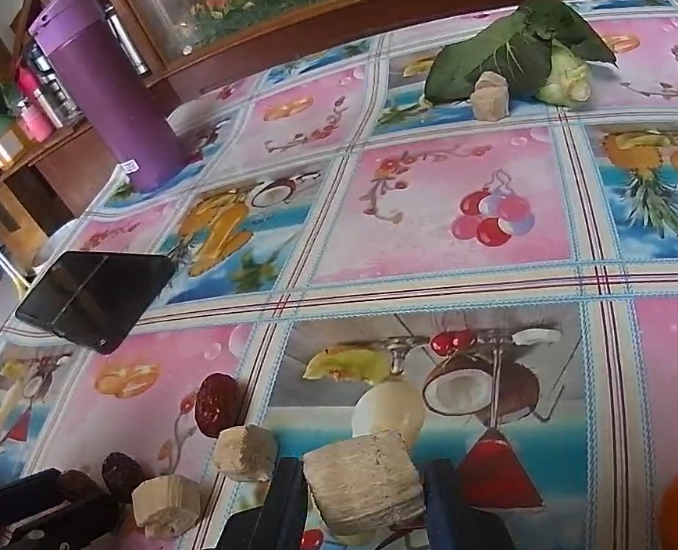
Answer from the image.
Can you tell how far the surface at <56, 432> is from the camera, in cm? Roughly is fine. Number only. 23
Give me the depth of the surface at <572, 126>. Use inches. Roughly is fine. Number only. 10
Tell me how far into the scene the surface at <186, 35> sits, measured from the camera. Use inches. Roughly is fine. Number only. 50
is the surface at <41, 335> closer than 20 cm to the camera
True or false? False.
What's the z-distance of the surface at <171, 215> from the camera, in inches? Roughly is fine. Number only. 15
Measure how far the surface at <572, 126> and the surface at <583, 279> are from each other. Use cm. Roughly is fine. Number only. 13
